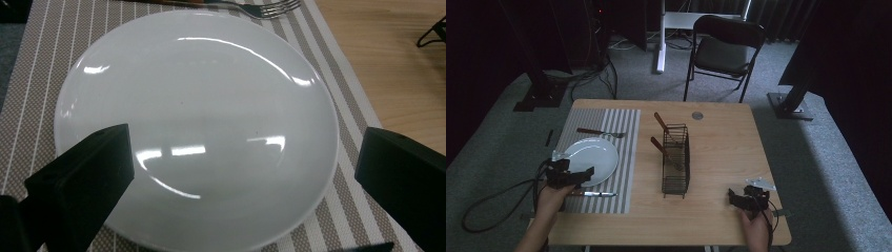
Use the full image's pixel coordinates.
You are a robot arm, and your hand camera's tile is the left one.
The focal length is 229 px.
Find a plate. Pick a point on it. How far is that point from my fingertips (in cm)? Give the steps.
Where the fingertips would meet: pixel (244, 138), depth ≈ 11.2 cm
Plate: pixel (199, 120), depth ≈ 17.5 cm
Forward = object depth − fingertip depth = 17.5 − 11.2 = 6.3 cm
Right of the fingertips ≈ -2.7 cm
Down from the fingertips ≈ -1.1 cm
Straight-line distance = √(forward² + right² + down²) = √(6.3² + (-2.7)² + (-1.1)²) = 6.9 cm
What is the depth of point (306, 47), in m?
0.240
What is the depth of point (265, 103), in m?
0.191
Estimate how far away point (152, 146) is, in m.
0.159
